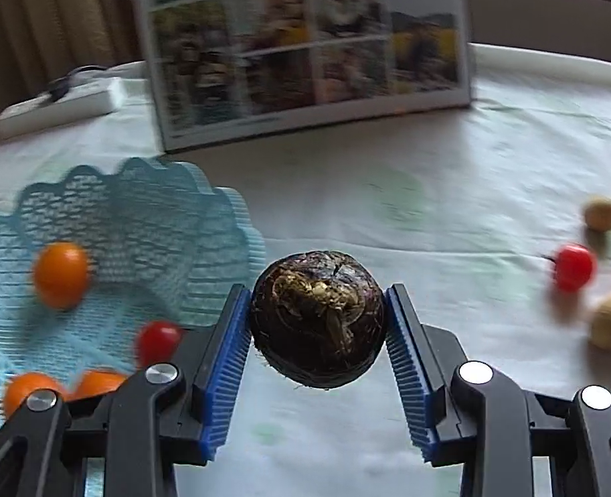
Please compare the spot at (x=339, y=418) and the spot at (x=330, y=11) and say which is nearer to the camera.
spot at (x=339, y=418)
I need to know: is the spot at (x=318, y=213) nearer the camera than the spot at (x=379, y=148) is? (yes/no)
Yes
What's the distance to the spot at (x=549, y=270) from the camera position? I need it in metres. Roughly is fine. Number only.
0.22
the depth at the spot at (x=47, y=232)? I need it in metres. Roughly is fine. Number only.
0.24
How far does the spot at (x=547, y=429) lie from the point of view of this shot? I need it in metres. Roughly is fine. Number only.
0.07
